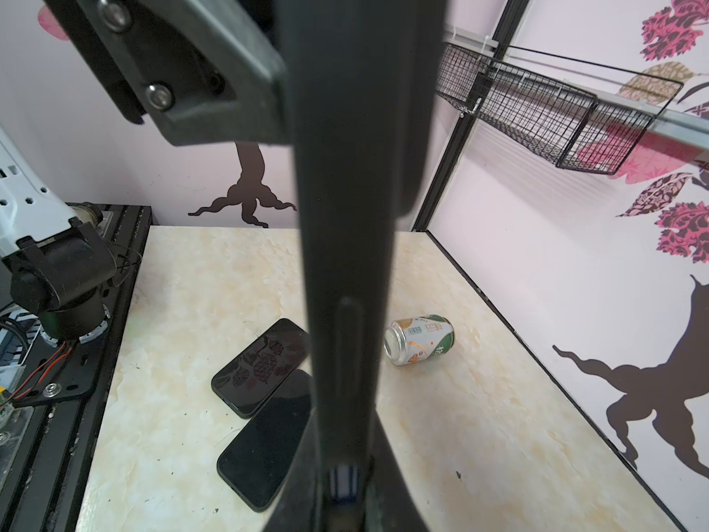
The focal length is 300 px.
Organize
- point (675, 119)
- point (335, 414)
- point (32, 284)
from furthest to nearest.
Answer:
point (675, 119) > point (32, 284) > point (335, 414)

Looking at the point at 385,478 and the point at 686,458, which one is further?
the point at 686,458

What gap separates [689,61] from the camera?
0.437 metres

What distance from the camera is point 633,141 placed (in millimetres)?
484

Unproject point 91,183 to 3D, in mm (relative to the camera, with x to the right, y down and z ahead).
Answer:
(-534, -158, 579)

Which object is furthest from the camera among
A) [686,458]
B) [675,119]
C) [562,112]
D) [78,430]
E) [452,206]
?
[452,206]

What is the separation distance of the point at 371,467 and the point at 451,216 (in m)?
0.853

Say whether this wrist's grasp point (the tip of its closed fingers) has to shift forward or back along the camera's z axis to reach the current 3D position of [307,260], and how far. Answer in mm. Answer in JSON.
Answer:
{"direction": "back", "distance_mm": 57}

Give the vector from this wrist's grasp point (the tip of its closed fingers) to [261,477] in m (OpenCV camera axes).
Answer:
(-0.098, 0.170, 0.237)

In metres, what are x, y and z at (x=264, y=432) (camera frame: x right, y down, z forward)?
(-0.110, 0.188, 0.366)

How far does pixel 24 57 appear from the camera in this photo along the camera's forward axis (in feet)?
1.441

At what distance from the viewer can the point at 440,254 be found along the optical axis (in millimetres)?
824

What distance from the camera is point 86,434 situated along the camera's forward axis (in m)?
0.319

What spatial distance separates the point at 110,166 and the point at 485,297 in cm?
87.4

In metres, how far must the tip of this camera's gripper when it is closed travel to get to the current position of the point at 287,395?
0.343

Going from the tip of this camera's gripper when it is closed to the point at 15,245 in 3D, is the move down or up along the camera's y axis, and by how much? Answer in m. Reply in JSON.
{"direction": "up", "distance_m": 0.065}

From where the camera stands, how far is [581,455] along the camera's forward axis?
48.2cm

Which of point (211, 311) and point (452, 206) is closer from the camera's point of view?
point (211, 311)

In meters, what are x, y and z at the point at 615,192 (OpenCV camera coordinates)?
(0.453, -0.121, 0.531)

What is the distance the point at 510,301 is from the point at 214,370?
632 mm

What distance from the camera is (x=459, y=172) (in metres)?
0.832

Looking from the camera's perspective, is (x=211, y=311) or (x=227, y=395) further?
(x=211, y=311)

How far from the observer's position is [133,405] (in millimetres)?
353

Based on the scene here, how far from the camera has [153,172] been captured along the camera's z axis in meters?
0.604

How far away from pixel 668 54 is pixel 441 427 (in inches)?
24.53

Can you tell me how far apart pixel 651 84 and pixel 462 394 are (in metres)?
0.544

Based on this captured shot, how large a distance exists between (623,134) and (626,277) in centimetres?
22.3
